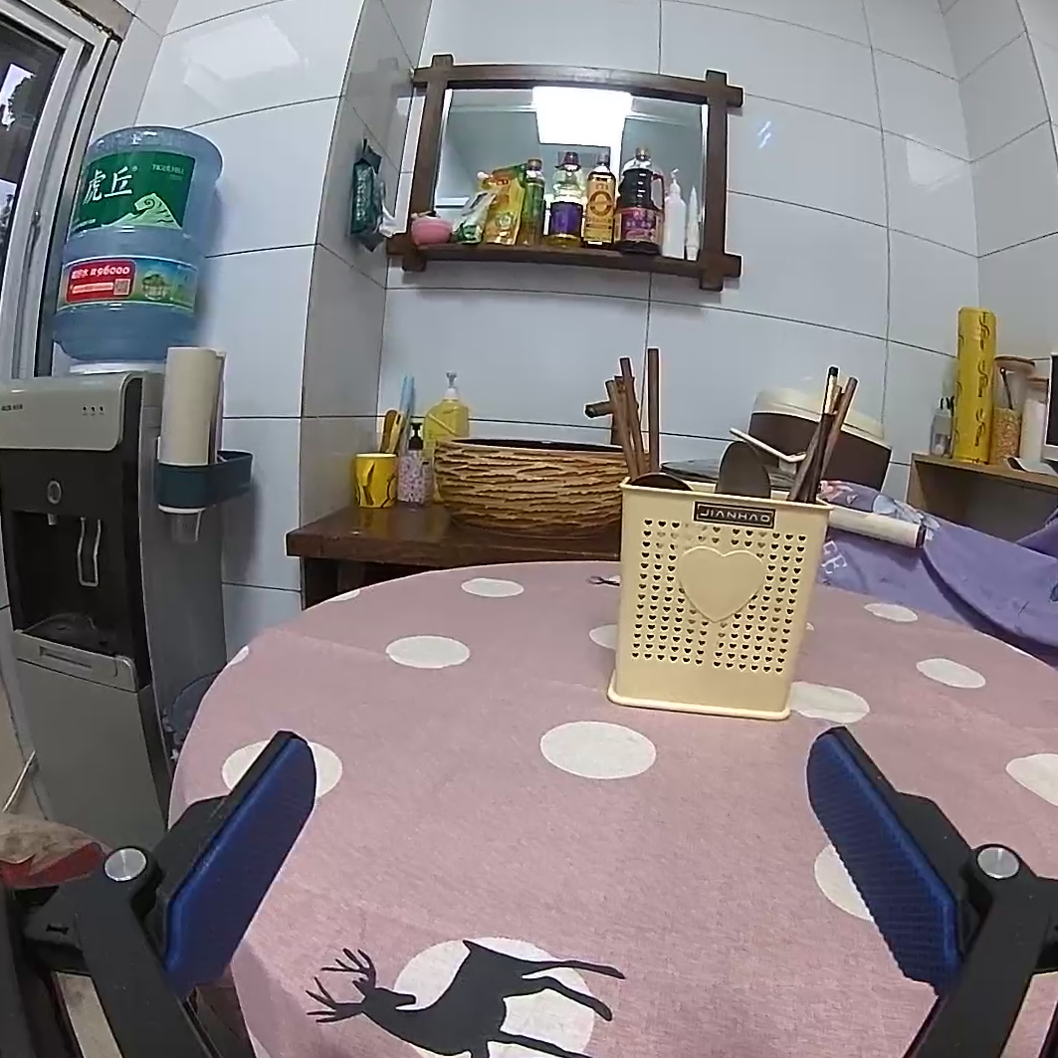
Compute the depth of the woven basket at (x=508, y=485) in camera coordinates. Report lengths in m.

0.933 meters

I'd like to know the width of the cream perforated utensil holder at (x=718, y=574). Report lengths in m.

0.129 meters

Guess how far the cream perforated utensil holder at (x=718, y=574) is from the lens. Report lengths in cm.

39.2 centimeters

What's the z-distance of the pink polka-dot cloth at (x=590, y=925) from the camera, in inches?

8.6 inches

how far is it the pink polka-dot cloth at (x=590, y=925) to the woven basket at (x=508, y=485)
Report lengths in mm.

766 millimeters

